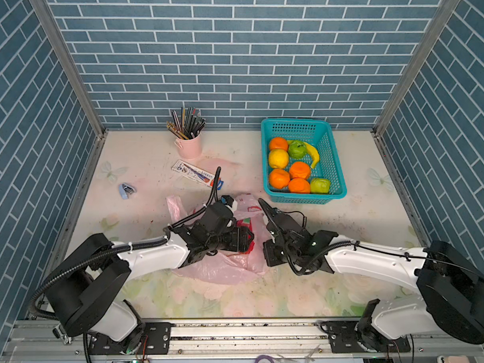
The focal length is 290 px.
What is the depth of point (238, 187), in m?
1.07
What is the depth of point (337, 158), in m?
1.00
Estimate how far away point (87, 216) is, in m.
0.98
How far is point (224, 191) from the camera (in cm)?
104.2
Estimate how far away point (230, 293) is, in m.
0.83
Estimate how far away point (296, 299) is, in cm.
82.0
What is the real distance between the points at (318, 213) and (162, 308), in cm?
56.4
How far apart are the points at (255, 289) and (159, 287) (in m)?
0.27
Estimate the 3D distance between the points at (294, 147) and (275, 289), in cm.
50.3
